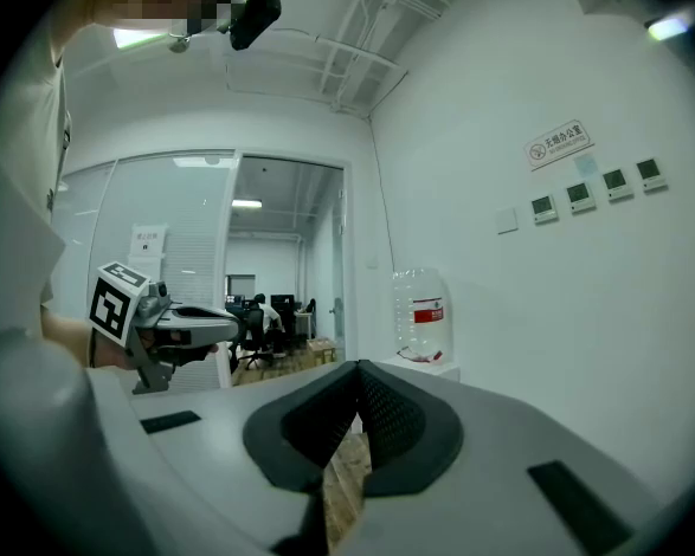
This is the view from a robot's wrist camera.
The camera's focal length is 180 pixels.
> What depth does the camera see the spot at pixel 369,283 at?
56.5 in
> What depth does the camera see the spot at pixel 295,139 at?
52.4 in
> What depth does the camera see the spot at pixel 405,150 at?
42.3 in
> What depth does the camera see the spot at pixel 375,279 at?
57.1 in
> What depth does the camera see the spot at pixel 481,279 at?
25.7 in
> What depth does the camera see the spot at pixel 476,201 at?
25.5 in
